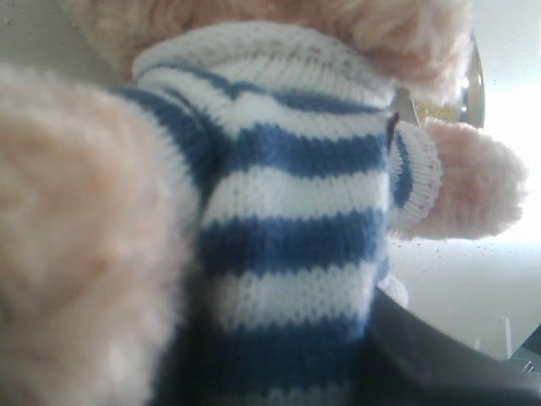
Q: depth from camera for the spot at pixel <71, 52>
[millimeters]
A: approximately 173 millimeters
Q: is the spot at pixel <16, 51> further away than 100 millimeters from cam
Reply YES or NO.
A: YES
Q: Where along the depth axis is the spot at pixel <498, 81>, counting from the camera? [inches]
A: approximately 24.1 inches
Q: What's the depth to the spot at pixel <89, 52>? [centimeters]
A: approximately 17.8 centimeters
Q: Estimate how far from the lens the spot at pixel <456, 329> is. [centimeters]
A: approximately 44.2 centimeters
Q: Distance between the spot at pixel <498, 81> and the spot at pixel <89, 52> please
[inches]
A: approximately 23.8 inches
